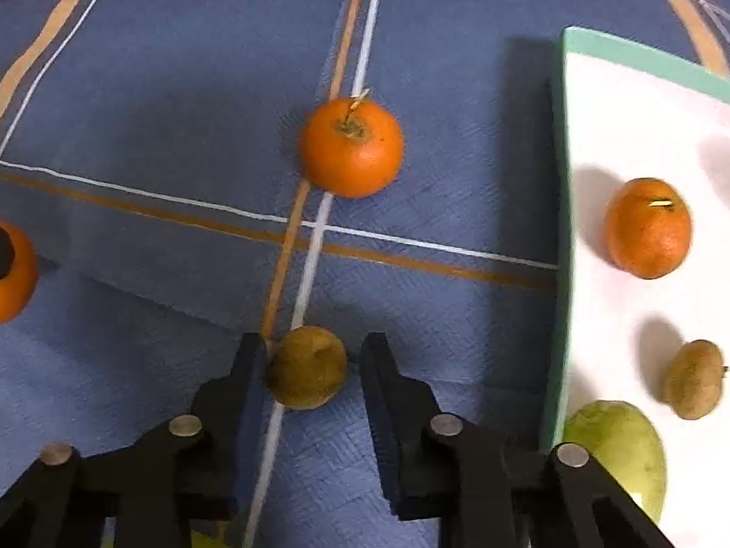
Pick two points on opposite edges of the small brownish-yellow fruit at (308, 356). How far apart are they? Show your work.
Physical span ≈ 2.5 cm
Endpoints: (308, 326), (308, 410)
Span in the image = 410 − 326 = 84 px
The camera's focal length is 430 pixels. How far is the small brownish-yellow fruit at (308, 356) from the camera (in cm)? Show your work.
Depth = focal length × physical span / span in the image = 430 × 2.5 / 84 = 12.8 cm
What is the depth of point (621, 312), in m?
0.118
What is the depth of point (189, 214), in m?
0.162
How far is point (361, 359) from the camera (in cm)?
11.6
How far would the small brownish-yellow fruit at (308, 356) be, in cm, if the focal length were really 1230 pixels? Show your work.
Depth = focal length × physical span / span in the image = 1230 × 2.5 / 84 = 36.6 cm
